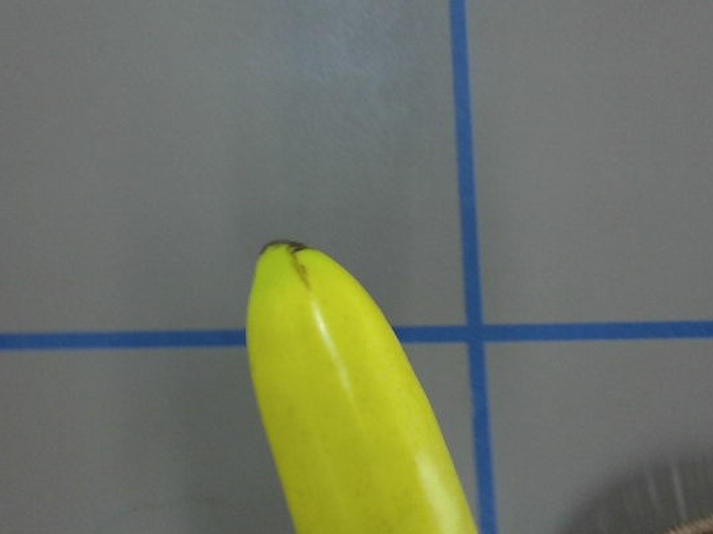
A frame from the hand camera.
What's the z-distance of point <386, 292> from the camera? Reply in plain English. Looking through the camera, point <386, 292> is about 37.3 cm away.
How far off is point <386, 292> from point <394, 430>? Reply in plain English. As the crow flies, point <394, 430> to point <386, 292> is 23.3 cm.
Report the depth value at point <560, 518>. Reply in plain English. The camera sees point <560, 518> at a depth of 35.4 cm.
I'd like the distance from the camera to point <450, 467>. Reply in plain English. Point <450, 467> lies at roughly 15.1 cm from the camera.
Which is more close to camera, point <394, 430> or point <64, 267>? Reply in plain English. Point <394, 430> and point <64, 267> differ in depth, and the closer of them is point <394, 430>.
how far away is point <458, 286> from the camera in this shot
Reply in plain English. From the viewpoint of this photo, point <458, 286> is 37.2 cm away.
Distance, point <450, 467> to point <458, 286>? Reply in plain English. The Euclidean distance from point <450, 467> to point <458, 286> measures 22.8 cm.
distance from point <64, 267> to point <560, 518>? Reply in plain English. Between point <64, 267> and point <560, 518>, the distance is 33.6 cm.
